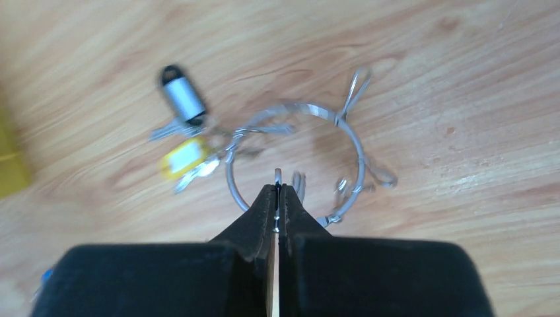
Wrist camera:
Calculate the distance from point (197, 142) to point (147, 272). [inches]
7.6 in.
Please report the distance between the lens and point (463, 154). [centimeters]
17.3 cm.
